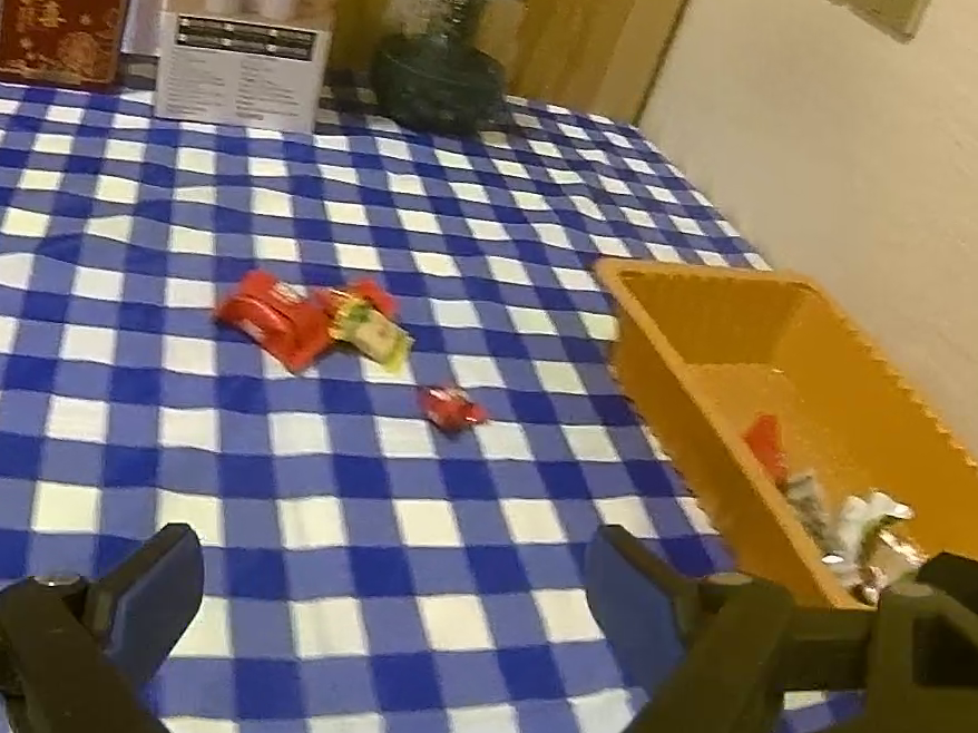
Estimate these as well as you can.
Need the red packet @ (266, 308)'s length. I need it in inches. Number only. 2.4
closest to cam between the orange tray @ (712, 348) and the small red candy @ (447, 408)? small red candy
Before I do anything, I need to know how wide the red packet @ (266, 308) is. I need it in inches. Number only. 1.5
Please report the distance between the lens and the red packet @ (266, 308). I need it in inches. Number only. 17.7
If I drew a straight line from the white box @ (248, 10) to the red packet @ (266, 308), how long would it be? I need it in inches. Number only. 11.2
